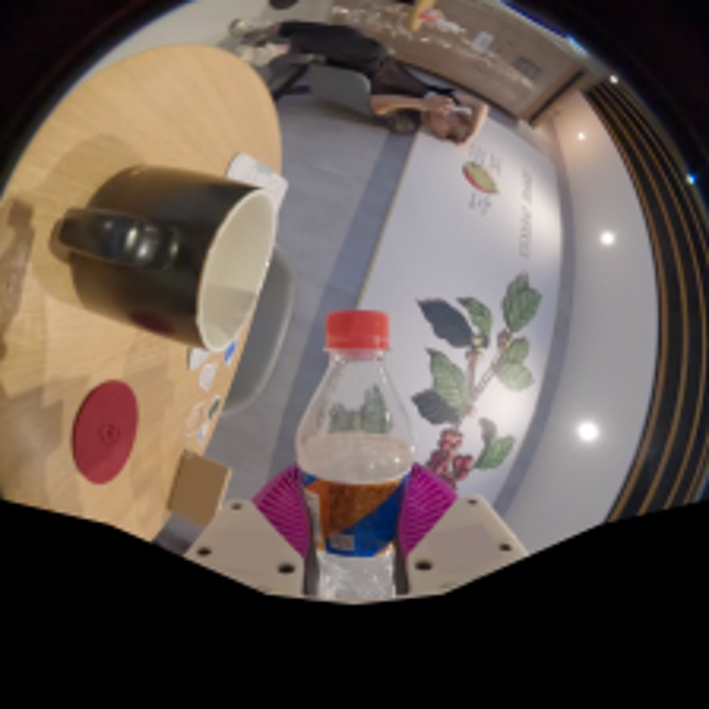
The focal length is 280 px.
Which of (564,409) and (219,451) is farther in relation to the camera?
(564,409)

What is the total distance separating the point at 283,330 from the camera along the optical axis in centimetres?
104.6

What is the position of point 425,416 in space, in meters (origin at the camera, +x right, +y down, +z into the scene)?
(0.346, 0.306, 1.299)

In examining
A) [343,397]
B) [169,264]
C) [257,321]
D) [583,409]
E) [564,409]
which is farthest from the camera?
[564,409]

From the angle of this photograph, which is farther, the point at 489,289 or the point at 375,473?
the point at 489,289

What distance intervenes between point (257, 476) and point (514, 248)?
1878mm

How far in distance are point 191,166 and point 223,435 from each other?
4.208 feet

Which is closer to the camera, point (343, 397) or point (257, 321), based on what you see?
point (343, 397)

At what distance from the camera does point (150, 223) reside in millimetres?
83

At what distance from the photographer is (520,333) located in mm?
1354

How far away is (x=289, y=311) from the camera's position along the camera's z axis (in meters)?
1.049

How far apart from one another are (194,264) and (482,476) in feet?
5.497

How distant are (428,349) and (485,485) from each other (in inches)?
35.84

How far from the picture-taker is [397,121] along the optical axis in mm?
1174

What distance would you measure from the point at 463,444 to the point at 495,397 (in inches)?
12.06

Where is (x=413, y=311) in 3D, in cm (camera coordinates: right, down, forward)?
(27.4, -19.6, 127.4)

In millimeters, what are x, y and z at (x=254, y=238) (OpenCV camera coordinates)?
(-56, -65, 140)

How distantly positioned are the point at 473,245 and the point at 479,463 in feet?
3.930

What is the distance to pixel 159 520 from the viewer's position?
28.5cm

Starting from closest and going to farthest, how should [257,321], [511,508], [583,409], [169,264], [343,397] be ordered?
[169,264] < [343,397] < [257,321] < [583,409] < [511,508]

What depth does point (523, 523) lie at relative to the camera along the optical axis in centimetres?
126.5

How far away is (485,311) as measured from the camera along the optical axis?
1321mm

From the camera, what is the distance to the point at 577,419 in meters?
1.214
